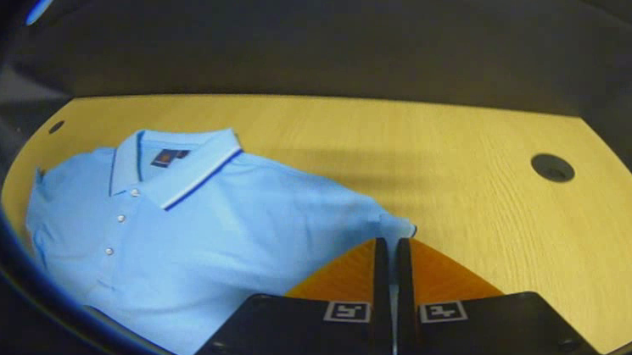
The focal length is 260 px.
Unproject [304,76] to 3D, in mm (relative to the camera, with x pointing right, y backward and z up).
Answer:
(-21, -307, 144)

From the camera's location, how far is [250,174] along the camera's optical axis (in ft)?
0.744

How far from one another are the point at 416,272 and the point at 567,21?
333 millimetres

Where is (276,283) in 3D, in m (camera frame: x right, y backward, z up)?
(-0.031, -0.154, -0.079)

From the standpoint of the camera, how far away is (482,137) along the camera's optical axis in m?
0.230

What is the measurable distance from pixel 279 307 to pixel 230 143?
21.0 cm

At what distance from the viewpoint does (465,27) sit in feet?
0.621

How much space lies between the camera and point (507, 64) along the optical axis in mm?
212

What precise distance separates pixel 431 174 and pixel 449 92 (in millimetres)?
154

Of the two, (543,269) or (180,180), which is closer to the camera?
(543,269)

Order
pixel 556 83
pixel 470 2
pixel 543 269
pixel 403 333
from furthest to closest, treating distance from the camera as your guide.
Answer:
pixel 556 83 > pixel 470 2 > pixel 543 269 > pixel 403 333

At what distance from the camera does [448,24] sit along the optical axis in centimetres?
19.3

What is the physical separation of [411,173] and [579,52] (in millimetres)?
296

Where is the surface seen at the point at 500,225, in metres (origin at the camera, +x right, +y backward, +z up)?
(0.136, -0.157, -0.048)

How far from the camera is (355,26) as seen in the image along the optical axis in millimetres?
226

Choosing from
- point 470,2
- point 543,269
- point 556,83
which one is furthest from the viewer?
point 556,83

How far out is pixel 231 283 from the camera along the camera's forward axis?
0.154 m

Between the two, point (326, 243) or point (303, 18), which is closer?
point (326, 243)

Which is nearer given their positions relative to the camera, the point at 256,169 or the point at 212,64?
the point at 256,169

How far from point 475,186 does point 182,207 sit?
26.1 cm

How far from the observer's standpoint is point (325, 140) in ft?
0.840

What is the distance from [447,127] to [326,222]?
0.591 ft

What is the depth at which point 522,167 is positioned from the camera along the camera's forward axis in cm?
19.2
